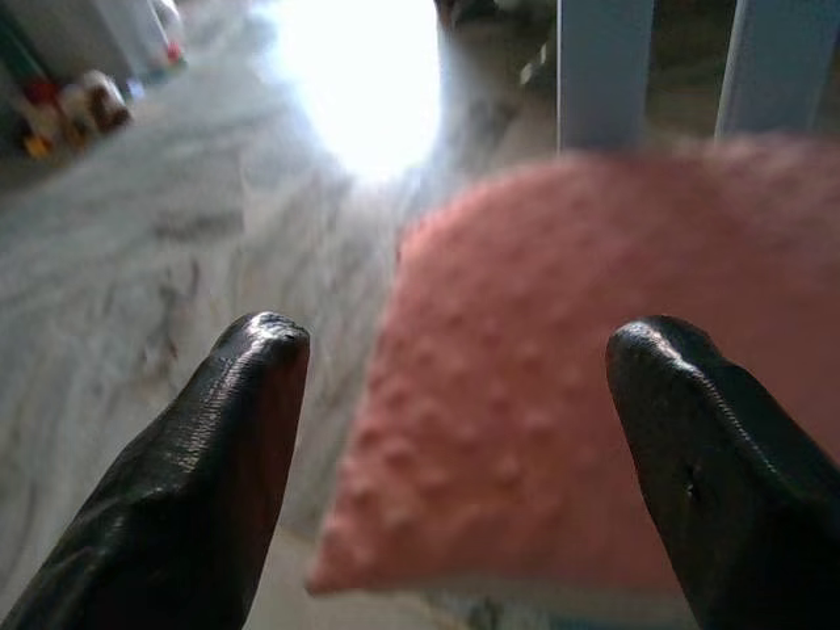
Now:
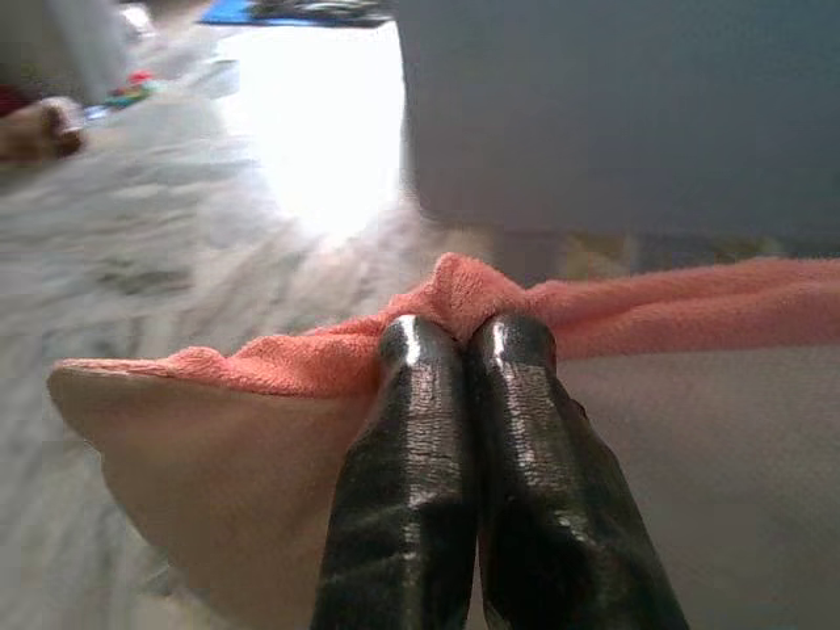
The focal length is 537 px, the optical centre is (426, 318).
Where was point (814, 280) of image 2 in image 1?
moved
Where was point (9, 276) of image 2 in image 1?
[73, 240]
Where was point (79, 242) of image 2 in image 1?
[133, 202]
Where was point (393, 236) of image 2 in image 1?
[443, 148]
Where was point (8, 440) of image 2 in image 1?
[88, 385]
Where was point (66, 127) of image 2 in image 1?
[110, 105]
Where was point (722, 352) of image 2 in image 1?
moved
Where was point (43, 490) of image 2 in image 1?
[124, 427]
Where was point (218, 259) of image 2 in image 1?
[266, 198]
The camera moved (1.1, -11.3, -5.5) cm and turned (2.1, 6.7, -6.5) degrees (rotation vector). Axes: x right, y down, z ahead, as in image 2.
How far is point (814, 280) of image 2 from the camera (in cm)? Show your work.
In image 1: it moved, so can't triangulate
Estimated depth ~ 9.7 cm
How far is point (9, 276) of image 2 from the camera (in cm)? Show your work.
In image 1: (73, 240)
Lens distortion: small
Corrected for the turn = (73, 240) rotated by (-2.1, -6.7, 6.5) degrees = (-11, 208)
Disparity in y = 208 - 276 = -68 px
Pixels from centre = 208 - 318 = -110 px
Depth = (focal length * move down - pixels from centre * move ahead) / disparity = (537 * (-11.3) - (-110) * (-5.5)) / (-68) = (-6068.1 - 605) / (-68) = -6673.1 / (-68) = 98.1 cm
